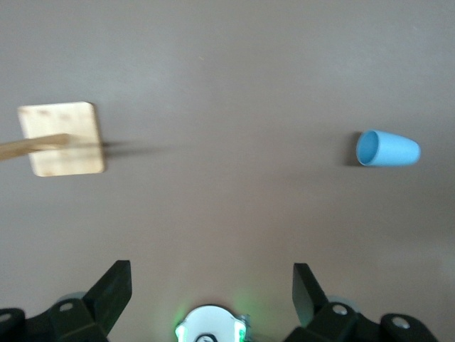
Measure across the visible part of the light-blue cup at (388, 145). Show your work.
Real size ≈ 7.2 cm
Edges: (388, 132), (388, 166)
Size in the image = 166 − 132 = 34 px
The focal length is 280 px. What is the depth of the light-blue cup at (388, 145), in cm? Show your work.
Distance = focal length × real size / size in the image = 280 × 7.2 / 34 = 59.3 cm
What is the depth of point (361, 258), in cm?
71.1
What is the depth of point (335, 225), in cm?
68.8
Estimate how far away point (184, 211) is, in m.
0.676
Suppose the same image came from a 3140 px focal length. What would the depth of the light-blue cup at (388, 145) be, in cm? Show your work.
Distance = focal length × real size / size in the image = 3140 × 7.2 / 34 = 664.9 cm
